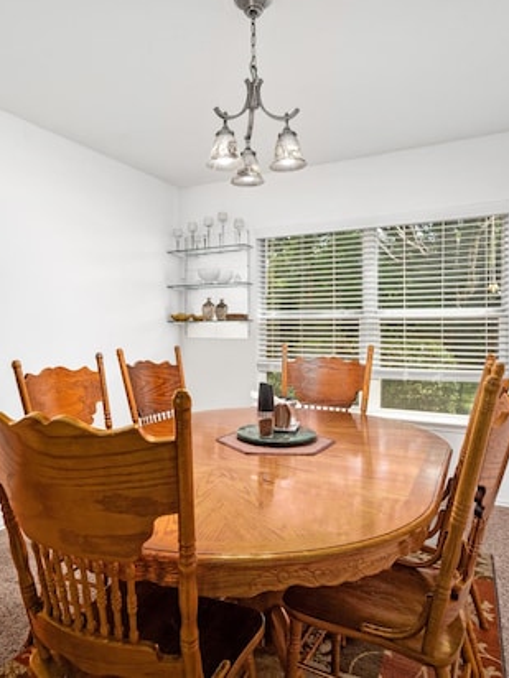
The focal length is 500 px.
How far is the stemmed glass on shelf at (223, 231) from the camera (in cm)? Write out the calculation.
Endpoints: (222, 211), (222, 246)
True span ≈ 30.9 cm
Span in pixels = 246 - 211 = 35 px
Distance = focal length × true span / span in pixels = 500 × 30.9 / 35 = 441.4 cm
